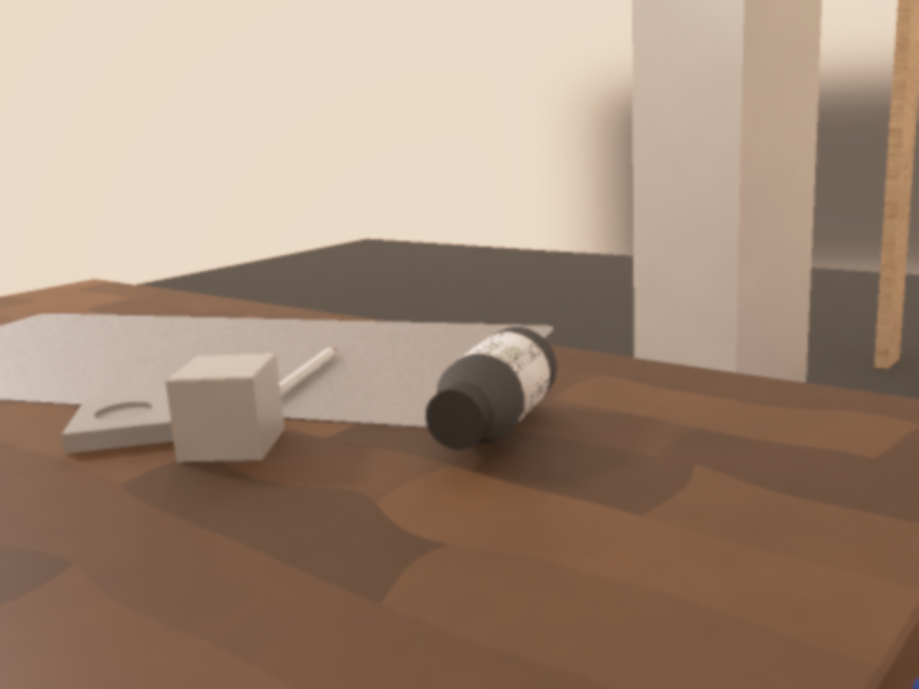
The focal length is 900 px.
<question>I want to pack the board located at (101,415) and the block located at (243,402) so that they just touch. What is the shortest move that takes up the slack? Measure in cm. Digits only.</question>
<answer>0.5</answer>
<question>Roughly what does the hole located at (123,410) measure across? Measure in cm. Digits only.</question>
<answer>3.1</answer>
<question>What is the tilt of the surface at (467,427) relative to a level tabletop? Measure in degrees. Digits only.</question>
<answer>90</answer>
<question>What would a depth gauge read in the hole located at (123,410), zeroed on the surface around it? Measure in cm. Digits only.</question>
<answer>0.3</answer>
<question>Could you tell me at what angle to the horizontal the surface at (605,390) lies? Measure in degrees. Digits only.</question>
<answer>0</answer>
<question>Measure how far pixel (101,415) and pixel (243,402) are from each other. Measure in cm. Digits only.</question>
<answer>11.6</answer>
